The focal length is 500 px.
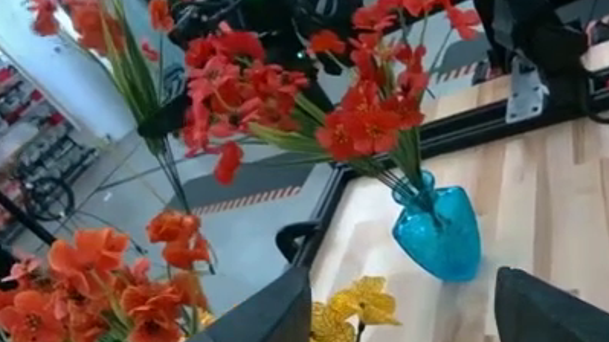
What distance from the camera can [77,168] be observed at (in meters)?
5.645

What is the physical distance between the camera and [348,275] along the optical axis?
645 millimetres

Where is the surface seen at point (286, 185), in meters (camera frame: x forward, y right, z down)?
(3.030, -0.104, 0.091)

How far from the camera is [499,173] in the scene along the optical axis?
626 millimetres

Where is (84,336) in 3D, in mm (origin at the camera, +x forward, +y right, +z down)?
(309, -133, 101)

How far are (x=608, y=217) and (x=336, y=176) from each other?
1.486 feet

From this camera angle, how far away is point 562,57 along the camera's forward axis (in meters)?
0.585

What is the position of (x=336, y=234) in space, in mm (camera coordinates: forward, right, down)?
(737, 49, 95)

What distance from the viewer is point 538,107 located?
0.649 meters

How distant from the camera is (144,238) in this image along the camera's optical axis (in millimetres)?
3624

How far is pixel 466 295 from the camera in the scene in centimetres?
50.3

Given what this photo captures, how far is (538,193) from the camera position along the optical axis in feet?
1.827

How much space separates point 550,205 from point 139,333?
17.65 inches

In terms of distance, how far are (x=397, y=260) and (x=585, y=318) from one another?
21.62 inches

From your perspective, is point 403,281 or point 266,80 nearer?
point 266,80

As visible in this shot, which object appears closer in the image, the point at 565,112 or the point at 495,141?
the point at 565,112

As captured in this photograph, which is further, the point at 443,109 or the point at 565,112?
the point at 443,109

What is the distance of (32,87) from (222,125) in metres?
5.757

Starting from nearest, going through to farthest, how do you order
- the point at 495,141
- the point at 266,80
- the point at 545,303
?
1. the point at 545,303
2. the point at 266,80
3. the point at 495,141

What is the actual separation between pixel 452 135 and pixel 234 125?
446 mm

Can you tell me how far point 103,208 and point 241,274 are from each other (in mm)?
2827

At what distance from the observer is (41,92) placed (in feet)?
18.003

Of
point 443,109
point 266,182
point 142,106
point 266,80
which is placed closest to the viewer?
point 266,80
